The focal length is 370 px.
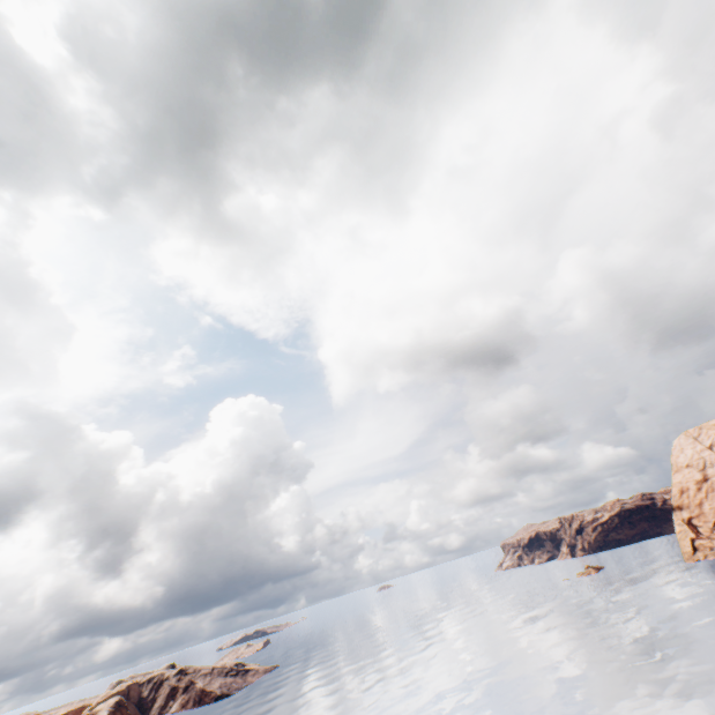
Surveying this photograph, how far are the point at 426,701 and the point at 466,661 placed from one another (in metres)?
16.1

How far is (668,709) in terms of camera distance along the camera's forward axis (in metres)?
34.9

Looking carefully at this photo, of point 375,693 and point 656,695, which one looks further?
point 375,693

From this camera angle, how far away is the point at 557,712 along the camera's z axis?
40731 mm

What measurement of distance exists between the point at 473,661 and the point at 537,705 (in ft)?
85.8

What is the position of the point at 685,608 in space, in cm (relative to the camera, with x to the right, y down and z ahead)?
(5290, 4053, 5856)

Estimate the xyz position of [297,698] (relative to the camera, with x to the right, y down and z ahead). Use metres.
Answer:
(-12.71, 73.02, 78.26)

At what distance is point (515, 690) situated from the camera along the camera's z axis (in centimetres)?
4934

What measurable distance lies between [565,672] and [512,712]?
37.0 ft

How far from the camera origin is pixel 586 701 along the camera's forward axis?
40.9 m

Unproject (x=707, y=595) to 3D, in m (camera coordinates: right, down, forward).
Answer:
(58.83, 40.12, 61.05)

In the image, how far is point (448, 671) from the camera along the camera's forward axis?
6468cm

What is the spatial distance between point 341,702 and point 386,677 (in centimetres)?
1077

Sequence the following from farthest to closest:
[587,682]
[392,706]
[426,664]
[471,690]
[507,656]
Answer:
[426,664] > [507,656] > [392,706] > [471,690] > [587,682]

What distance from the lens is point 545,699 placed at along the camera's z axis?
44.3 meters

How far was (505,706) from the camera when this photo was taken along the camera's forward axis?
45815 mm

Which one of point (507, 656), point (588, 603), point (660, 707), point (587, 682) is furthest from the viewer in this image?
point (588, 603)

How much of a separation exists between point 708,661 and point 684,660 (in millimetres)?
2580

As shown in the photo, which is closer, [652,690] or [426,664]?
[652,690]

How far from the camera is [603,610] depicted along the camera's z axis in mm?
70767

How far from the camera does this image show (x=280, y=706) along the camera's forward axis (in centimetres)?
7661

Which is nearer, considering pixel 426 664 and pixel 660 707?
pixel 660 707

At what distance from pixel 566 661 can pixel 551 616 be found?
1156 inches
